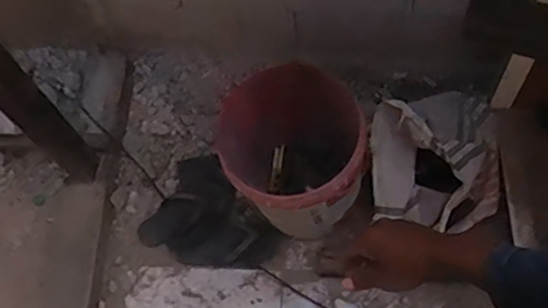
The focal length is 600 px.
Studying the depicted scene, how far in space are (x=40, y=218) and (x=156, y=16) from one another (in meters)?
0.610

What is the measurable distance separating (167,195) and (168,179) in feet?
0.144

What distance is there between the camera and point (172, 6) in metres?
1.621

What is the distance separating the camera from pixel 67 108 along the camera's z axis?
1.664 meters

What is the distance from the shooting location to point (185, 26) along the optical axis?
5.503ft

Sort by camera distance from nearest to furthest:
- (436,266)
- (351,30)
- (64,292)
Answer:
(436,266), (64,292), (351,30)

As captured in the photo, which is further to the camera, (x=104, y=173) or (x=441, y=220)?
(x=104, y=173)

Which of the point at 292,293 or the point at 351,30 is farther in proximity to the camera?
the point at 351,30

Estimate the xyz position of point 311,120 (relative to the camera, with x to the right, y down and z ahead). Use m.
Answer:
(0.088, -0.077, 1.366)

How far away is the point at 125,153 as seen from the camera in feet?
5.373

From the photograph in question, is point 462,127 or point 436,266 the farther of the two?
point 462,127

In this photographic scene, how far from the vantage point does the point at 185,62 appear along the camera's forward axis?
5.788ft

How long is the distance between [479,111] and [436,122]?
117 millimetres

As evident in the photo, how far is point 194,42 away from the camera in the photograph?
1.737 m

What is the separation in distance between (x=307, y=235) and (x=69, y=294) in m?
0.591

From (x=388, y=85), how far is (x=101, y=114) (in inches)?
31.31

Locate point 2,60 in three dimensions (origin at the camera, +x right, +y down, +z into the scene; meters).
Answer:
(-0.495, -0.173, 1.161)

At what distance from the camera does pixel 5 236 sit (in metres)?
1.623

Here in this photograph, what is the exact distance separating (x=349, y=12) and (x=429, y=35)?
0.228 metres

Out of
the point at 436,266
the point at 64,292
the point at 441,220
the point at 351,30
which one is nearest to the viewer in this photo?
the point at 436,266

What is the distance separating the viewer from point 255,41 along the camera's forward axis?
1.722 metres

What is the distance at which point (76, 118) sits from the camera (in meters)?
1.655

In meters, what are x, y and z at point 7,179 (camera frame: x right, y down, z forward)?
(-0.698, 0.068, 1.668)
